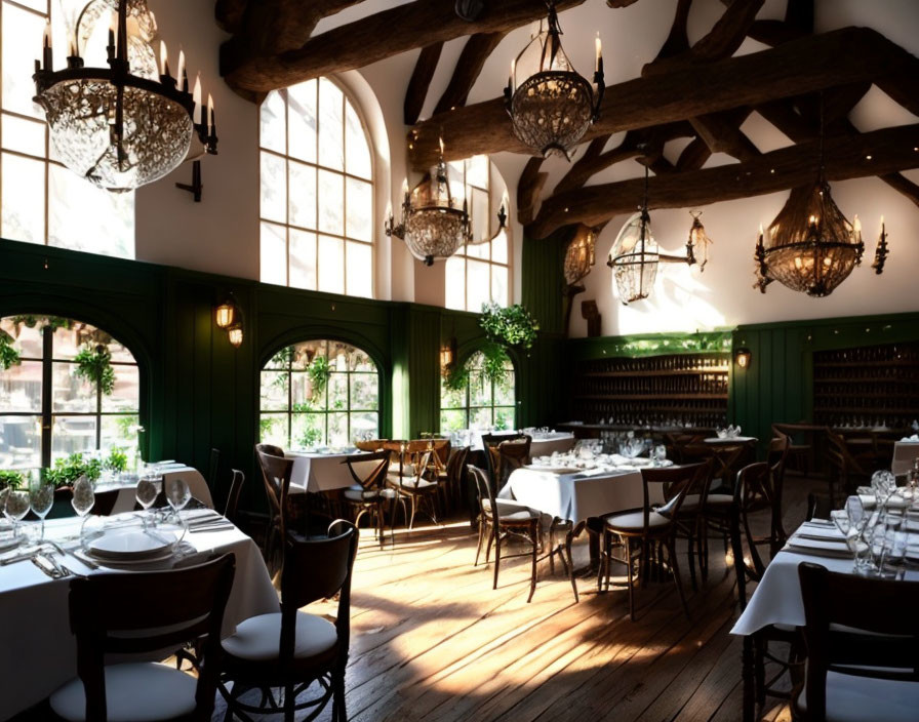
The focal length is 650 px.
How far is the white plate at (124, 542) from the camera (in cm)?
258.4
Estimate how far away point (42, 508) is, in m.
2.80
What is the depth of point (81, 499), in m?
2.88
